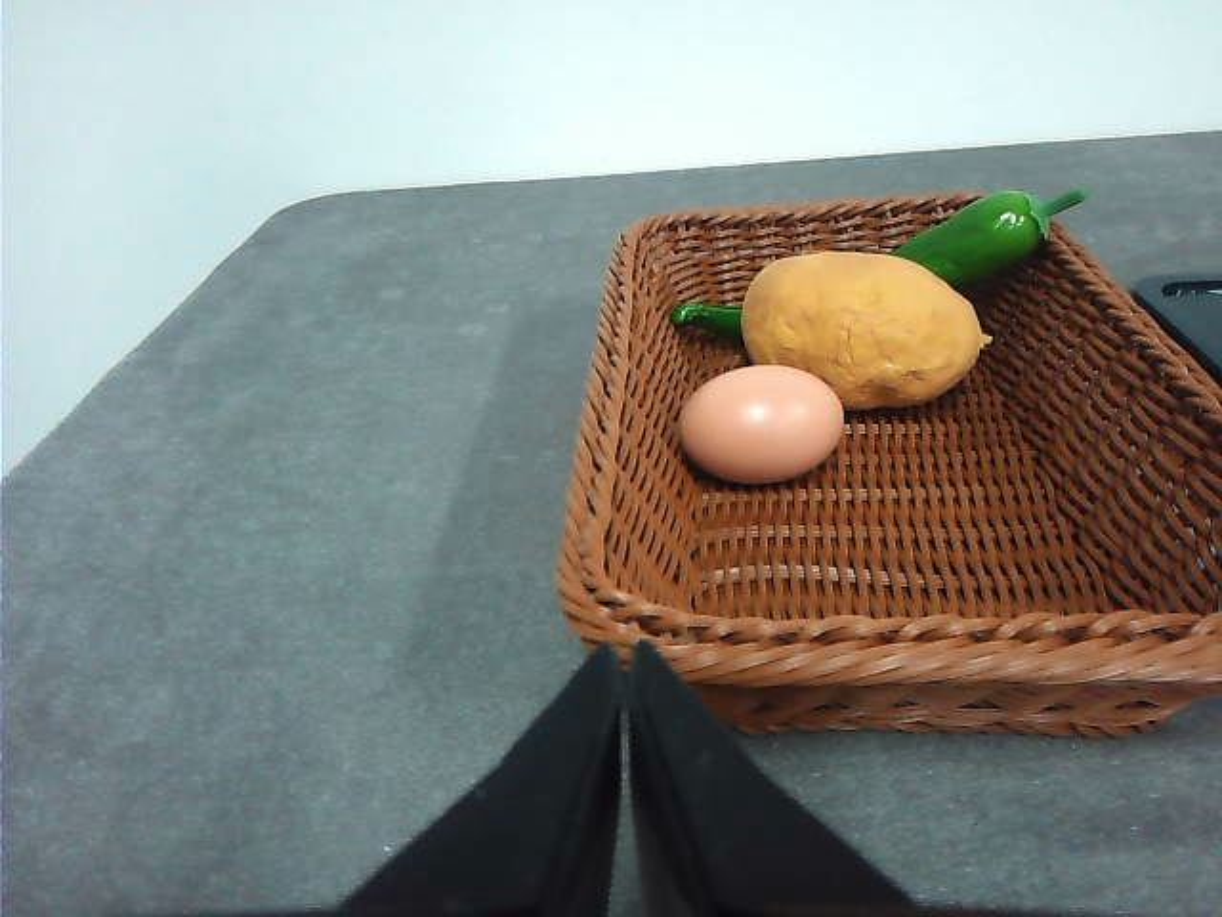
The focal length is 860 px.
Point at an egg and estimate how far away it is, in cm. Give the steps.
Position in the image: (757, 425)
Opposite edges: (680, 424), (842, 424)
Apparent size = 842 − 680 = 162 px
Actual size ≈ 5.8 cm
Distance = focal length × actual size / apparent size = 860 × 5.8 / 162 = 30.8 cm
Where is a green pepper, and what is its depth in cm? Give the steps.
Position in the image: (999, 228)
Opposite edges: (975, 200), (1012, 263)
Apparent size = √((1012 − 975)² + (263 − 200)²) = 73 px
Actual size ≈ 3.2 cm
Distance = focal length × actual size / apparent size = 860 × 3.2 / 73 = 37.7 cm
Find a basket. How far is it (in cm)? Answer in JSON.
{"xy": [999, 562], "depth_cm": 28.4}
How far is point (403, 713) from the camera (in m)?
0.26
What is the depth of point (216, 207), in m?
0.70
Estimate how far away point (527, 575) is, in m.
0.31
